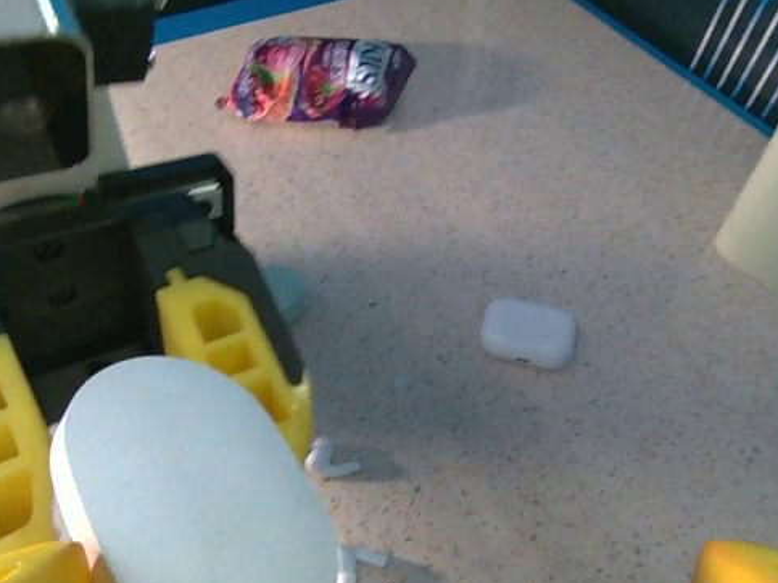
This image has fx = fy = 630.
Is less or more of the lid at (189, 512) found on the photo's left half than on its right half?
more
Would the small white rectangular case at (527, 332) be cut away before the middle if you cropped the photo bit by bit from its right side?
yes
